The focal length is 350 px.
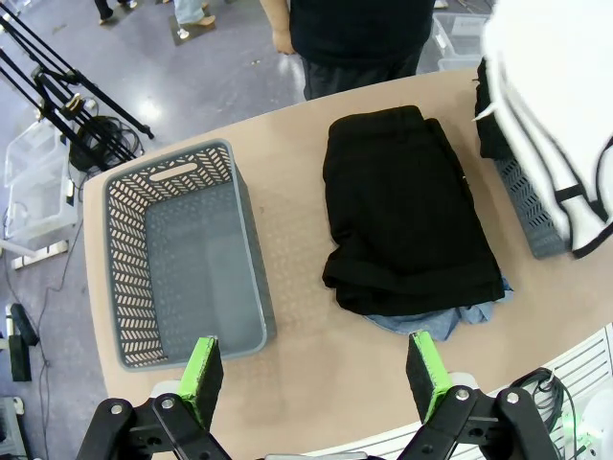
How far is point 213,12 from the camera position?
1900 millimetres

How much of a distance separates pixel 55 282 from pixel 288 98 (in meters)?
1.566

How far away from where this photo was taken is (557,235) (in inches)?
16.64

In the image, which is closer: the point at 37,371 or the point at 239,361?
the point at 239,361

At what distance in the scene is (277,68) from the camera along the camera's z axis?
1.705 m

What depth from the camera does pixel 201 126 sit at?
1661 mm

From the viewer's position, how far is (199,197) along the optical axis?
1.943 feet

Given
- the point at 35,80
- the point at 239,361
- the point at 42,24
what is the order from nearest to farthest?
1. the point at 239,361
2. the point at 35,80
3. the point at 42,24

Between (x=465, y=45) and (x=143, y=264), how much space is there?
2.020 metres

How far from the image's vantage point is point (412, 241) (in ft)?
1.549

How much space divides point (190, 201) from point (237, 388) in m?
0.329

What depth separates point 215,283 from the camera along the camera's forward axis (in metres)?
0.551

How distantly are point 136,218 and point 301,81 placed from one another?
1355 millimetres

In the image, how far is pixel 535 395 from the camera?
557 millimetres

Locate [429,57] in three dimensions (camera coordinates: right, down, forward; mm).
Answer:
(690, -966, 1668)

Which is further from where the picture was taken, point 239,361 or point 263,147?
point 263,147

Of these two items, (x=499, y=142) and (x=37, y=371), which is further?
(x=37, y=371)

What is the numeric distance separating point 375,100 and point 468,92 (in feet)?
0.650

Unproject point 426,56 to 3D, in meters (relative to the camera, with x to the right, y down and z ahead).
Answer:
(0.674, -0.972, 1.670)

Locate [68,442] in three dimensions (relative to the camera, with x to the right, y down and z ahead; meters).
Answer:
(-1.236, 1.100, 1.252)

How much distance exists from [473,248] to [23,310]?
6.991 feet

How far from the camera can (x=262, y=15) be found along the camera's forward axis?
6.001 ft

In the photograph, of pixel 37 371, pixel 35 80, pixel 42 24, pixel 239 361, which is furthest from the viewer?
pixel 42 24
